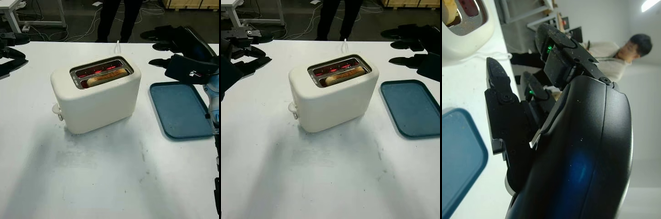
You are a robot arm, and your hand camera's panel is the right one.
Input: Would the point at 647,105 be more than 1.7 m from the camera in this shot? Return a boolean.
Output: True
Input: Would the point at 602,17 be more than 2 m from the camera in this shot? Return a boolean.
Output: True
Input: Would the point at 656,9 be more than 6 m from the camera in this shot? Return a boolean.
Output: False
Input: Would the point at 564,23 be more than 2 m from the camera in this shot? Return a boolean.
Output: True
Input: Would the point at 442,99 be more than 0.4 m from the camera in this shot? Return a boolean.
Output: False
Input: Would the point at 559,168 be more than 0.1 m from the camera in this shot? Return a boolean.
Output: False
